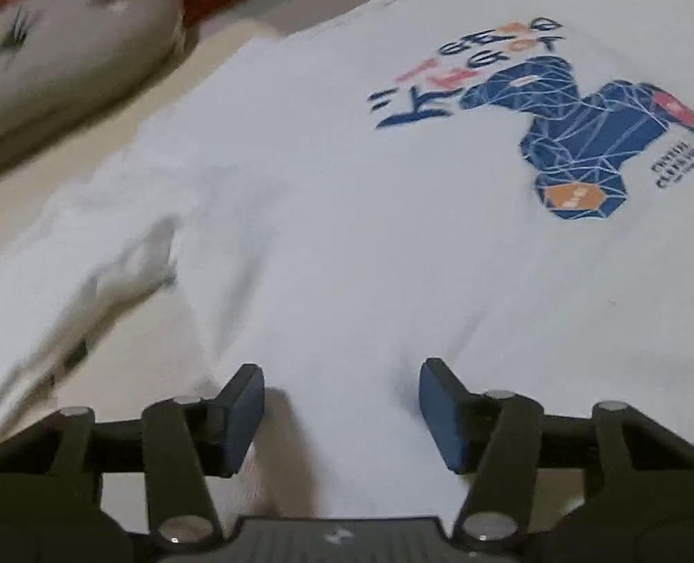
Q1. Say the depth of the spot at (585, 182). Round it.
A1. about 19 cm

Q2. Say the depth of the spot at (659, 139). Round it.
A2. about 20 cm

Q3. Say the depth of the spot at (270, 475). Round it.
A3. about 15 cm

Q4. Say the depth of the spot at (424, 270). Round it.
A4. about 19 cm

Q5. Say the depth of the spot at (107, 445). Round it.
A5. about 9 cm

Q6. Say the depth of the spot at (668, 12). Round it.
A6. about 27 cm

